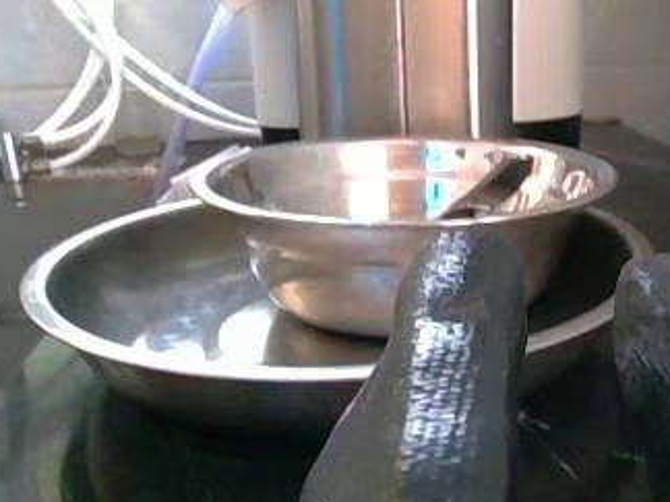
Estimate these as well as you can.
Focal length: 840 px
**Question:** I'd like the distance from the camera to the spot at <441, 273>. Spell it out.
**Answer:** nine centimetres

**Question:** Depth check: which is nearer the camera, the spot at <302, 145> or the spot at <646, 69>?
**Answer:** the spot at <302, 145>

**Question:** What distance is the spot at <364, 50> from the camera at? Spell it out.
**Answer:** thirty-eight centimetres

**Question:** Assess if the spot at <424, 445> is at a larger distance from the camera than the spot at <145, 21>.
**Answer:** no

